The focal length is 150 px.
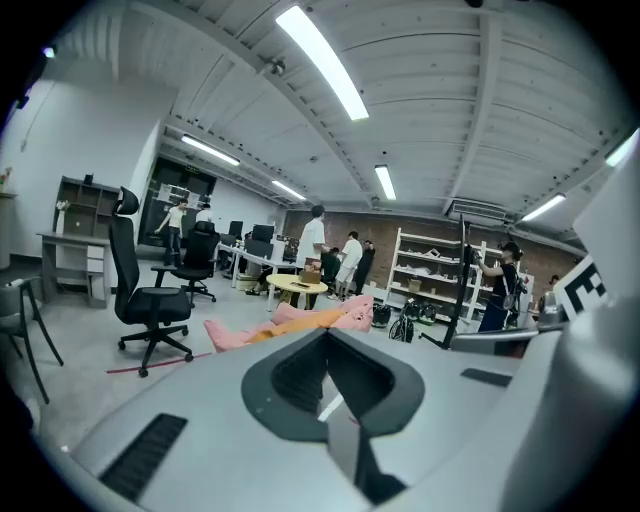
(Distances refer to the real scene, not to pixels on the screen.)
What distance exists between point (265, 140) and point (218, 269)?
3.28 metres

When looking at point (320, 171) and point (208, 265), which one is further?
point (320, 171)

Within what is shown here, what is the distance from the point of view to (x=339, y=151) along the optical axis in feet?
7.55

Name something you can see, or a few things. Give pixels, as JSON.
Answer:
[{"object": "pillow", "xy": [299, 323]}]

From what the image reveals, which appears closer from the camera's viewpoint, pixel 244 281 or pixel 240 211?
pixel 244 281

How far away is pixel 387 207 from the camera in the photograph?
4.15 m

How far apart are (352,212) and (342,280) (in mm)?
2384

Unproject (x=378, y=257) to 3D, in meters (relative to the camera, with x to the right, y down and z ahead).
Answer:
(1.644, 0.031, 4.267)

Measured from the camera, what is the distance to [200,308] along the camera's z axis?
1.61 metres

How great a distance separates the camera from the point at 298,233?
226.84 inches

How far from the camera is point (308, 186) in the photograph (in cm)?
433.0

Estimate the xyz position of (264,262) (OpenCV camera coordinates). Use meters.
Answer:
(-0.870, 0.092, 2.211)

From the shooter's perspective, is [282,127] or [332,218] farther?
[332,218]

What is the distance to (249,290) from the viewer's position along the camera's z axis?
2.70 meters

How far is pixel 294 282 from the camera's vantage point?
1.33 metres

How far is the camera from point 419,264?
354.6cm

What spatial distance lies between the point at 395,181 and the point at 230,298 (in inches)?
155.52

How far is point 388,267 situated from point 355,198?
7.550ft
